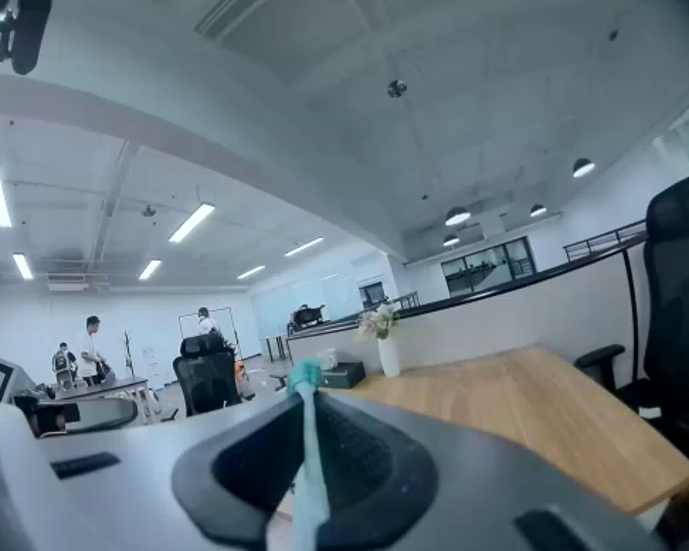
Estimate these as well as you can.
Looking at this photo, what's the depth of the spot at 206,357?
1381 millimeters
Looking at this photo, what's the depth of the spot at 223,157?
1074 millimeters
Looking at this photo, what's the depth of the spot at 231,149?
1056 millimeters
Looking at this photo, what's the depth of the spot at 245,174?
1294 millimeters
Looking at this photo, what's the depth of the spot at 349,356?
1009 millimeters
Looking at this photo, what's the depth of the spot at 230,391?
1342 millimeters
